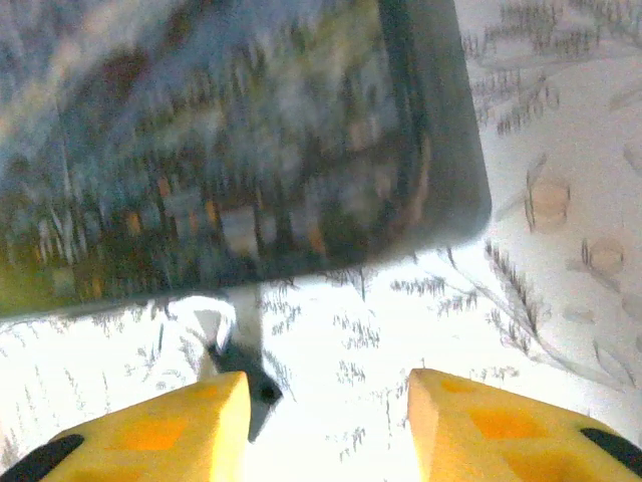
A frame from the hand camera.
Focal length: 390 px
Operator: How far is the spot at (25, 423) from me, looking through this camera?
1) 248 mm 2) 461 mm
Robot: 1
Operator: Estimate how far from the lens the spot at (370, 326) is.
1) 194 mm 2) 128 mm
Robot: 2
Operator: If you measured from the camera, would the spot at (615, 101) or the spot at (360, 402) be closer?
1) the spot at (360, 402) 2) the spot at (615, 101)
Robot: 2
